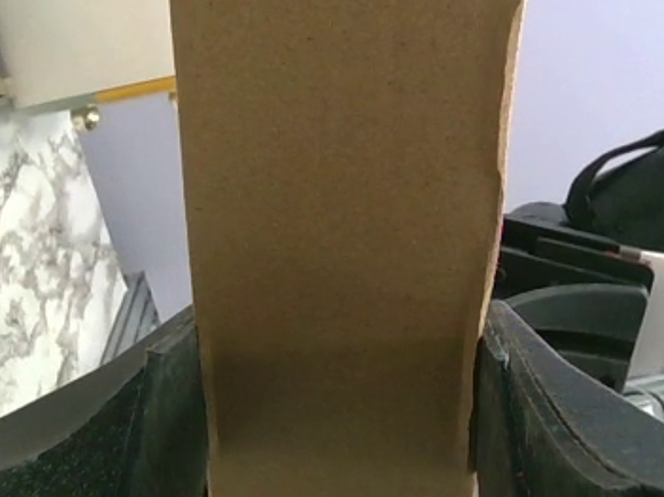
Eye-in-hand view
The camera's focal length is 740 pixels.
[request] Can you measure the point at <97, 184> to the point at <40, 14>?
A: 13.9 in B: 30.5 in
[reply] A
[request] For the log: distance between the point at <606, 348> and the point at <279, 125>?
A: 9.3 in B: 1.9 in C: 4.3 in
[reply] A
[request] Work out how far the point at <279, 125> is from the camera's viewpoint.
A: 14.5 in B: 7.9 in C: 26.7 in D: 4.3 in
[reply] D
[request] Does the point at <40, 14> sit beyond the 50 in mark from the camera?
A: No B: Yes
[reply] A
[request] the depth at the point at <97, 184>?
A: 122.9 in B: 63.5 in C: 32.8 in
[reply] C
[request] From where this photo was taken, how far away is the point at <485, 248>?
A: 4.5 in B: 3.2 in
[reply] A
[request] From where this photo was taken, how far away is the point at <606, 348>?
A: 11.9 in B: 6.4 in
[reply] A
